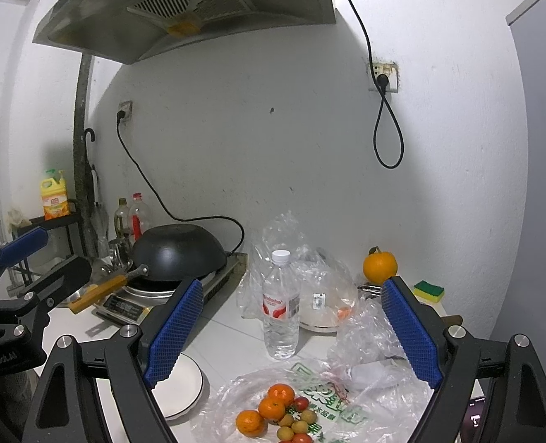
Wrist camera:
estimated depth of the spot at (446, 99) (cm) = 55.1
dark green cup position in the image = no dark green cup in this image
dist the spot at (395, 222) to the spot at (360, 226) (cm) = 10.6
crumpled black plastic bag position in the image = no crumpled black plastic bag in view
estimated depth of the single large orange at (379, 266) (cm) = 61.3
